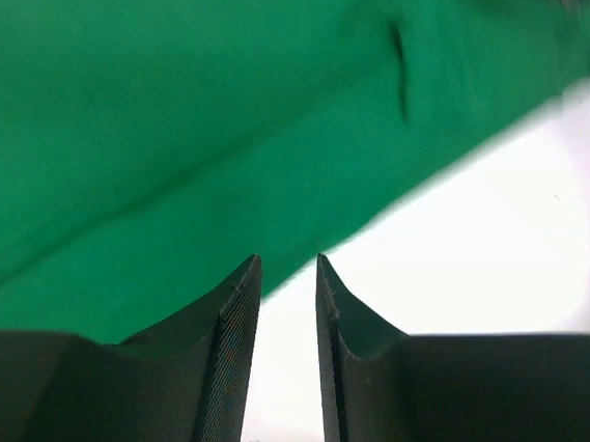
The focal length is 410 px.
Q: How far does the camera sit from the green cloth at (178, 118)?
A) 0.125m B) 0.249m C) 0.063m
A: B
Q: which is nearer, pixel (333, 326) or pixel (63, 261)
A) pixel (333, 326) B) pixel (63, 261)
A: A
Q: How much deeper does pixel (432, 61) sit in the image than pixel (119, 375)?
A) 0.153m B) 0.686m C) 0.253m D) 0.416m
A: C
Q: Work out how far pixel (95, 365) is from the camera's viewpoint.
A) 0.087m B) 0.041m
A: B
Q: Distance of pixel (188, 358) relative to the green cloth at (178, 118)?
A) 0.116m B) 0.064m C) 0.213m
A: C
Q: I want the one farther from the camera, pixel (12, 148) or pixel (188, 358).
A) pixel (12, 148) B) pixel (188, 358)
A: A
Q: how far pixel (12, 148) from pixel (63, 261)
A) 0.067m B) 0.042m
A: A
